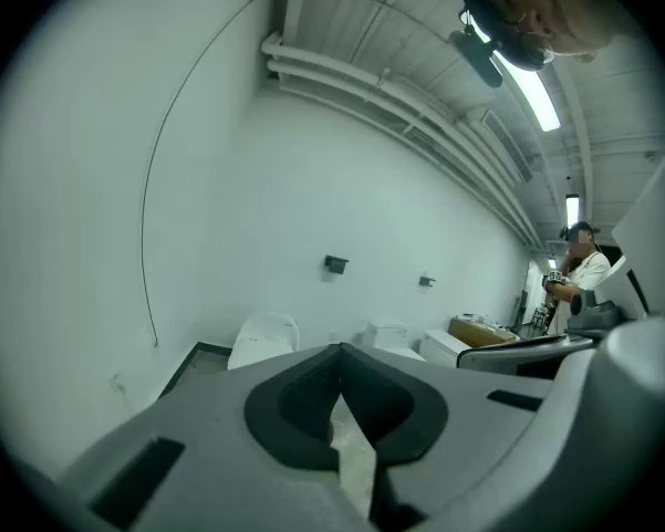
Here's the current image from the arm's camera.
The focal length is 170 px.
**Check: the toilet at (265, 338) nearer than 2 metres to camera? Write 1 for yes and 0 for no.**
1

**What's the distance to the point at (234, 340) from the camera position?**
From the lens, the point at (234, 340) is about 1.35 metres away.

**Could you estimate how far the point at (405, 241) is from the camera?**
The distance from the camera to the point at (405, 241) comes out to 1.69 metres.

**depth of the point at (256, 285)**
The estimated depth of the point at (256, 285) from the camera is 1.35 metres.

**Of the two, the point at (446, 299) and the point at (215, 325), which one is farther back?**
Comparing the point at (446, 299) with the point at (215, 325), the object at greater depth is the point at (446, 299).

**From the camera's point of view, which is nearer: the point at (453, 356) or the point at (425, 327)?**
Comparing the point at (453, 356) and the point at (425, 327), the smaller distance from the camera belongs to the point at (453, 356).

